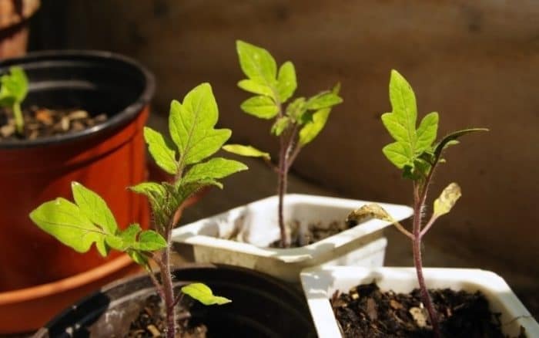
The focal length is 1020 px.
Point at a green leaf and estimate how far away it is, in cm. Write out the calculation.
Position in the image: (407, 129)
Endpoints: (396, 71), (416, 178)
Size in pixels = √((416 - 396)² + (178 - 71)²) = 109 px
Actual size ≈ 4.2 cm
Distance from the camera = focal length · actual size / size in pixels = 1020 · 4.2 / 109 = 39.3 cm
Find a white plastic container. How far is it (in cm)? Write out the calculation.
Position in the image: (267, 231)
Endpoints: (175, 241), (410, 213)
Size in pixels = √((410 - 175)² + (241 - 213)²) = 237 px
Actual size ≈ 10.8 cm
Distance from the camera = focal length · actual size / size in pixels = 1020 · 10.8 / 237 = 46.5 cm
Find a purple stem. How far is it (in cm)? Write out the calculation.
Position in the image: (282, 191)
Endpoints: (281, 139), (282, 247)
Size in pixels = √((282 - 281)² + (247 - 139)²) = 108 px
Actual size ≈ 4.9 cm
Distance from the camera = focal length · actual size / size in pixels = 1020 · 4.9 / 108 = 46.3 cm
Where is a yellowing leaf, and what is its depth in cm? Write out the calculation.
Position in the image: (246, 151)
Endpoints: (222, 147), (269, 157)
Size in pixels = √((269 - 222)² + (157 - 147)²) = 48 px
Actual size ≈ 2.1 cm
Distance from the camera = focal length · actual size / size in pixels = 1020 · 2.1 / 48 = 44.6 cm
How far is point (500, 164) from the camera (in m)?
0.499
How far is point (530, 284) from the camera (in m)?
0.504
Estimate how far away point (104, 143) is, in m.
0.493
